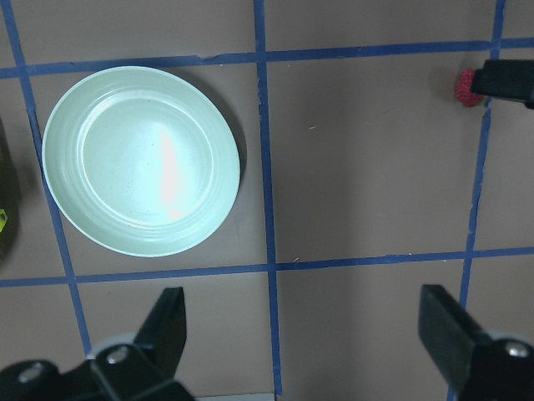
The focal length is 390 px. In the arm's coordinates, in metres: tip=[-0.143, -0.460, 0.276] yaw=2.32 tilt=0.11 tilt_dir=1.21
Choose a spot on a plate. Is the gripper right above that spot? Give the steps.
Plate: pixel (142, 159)
Spot straight below the gripper: (276, 157)
Gap right in the picture ≈ -0.144 m
Gap up in the picture ≈ 0.004 m
Picture right, in the arm's axes = (cos(yaw), sin(yaw)) = (cos(2.32), sin(2.32)) = (-0.681, 0.732)
Picture up, in the arm's axes = (-sin(yaw), cos(yaw)) = (-0.732, -0.681)
Move = gap right × picture right + gap up × picture up = -0.144 × (-0.681, 0.732) + 0.004 × (-0.732, -0.681) = (0.095, -0.108) m
Target = tip + move = (-0.143, -0.460) + (0.095, -0.108) = (-0.048, -0.568) m
Length of the move = √(0.095² + (-0.108)²) = 0.144 m
Lined up (within 0.02 m)? 0.144 ≥ 0.02, so no
